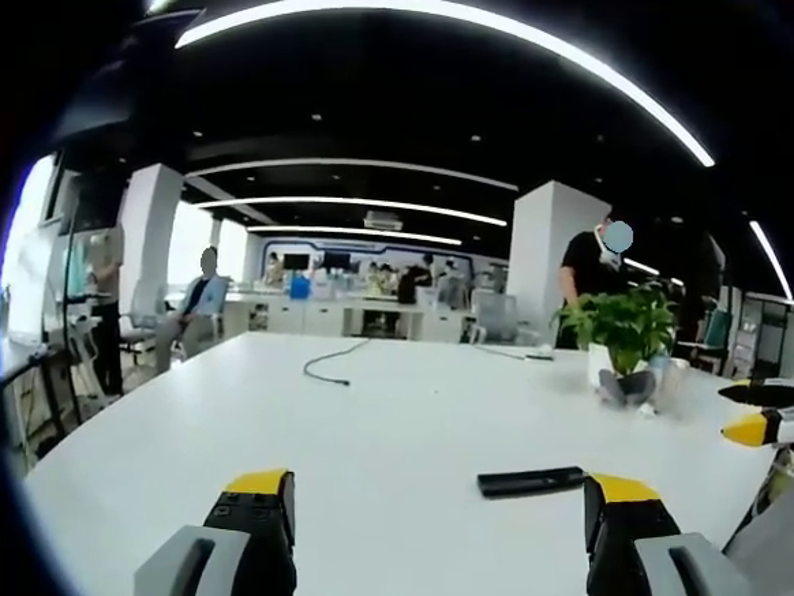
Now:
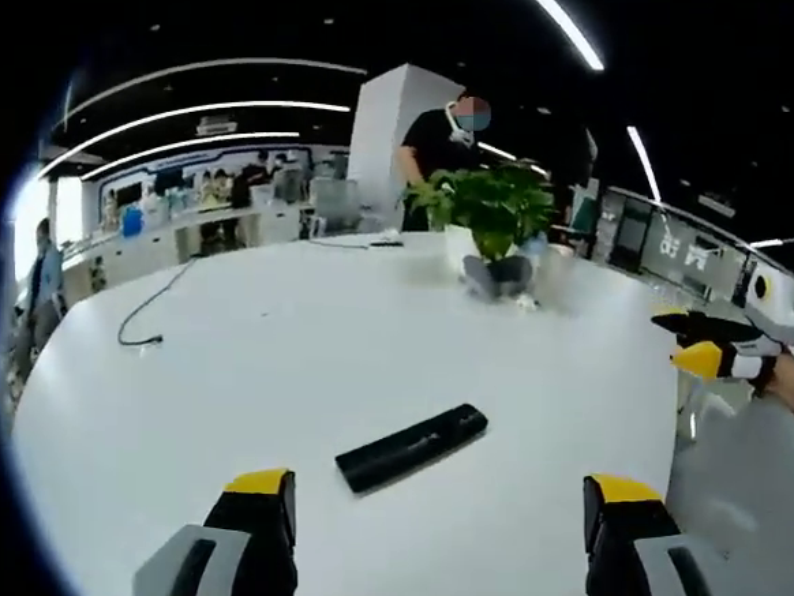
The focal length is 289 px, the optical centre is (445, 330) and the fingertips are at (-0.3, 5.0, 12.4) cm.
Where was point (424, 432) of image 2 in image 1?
[542, 475]
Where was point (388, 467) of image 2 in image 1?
[512, 488]
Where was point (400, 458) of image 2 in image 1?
[522, 486]
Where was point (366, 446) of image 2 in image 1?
[500, 474]
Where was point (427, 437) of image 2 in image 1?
[544, 479]
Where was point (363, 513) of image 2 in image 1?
[486, 510]
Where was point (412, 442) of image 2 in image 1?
[532, 478]
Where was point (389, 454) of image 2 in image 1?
[514, 482]
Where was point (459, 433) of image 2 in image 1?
[567, 481]
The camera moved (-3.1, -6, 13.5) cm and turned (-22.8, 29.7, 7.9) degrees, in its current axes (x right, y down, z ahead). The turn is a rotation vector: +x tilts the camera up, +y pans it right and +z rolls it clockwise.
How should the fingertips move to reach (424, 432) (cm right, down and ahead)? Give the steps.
In image 1: (542, 475)
Lens distortion: too large to triangulate
Depth ≈ 25.6 cm
Right of the camera ≈ -1.9 cm
Down from the camera ≈ 9.4 cm
Offset = (right, down, depth) − fingertips = (-1.9, 9.4, 25.6) − (-0.3, 5.0, 12.4) = (-1.6, 4.4, 13.2) cm
If I closed now, would that point be between the fingertips? no
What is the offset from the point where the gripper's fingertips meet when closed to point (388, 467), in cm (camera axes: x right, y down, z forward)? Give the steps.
In image 1: (512, 488)
Lens distortion: too large to triangulate
Depth ≈ 21.6 cm
Right of the camera ≈ -4.7 cm
Down from the camera ≈ 11.2 cm
Offset = (right, down, depth) − fingertips = (-4.7, 11.2, 21.6) − (-0.3, 5.0, 12.4) = (-4.4, 6.2, 9.2) cm
If I closed now, would that point be between the fingertips? no
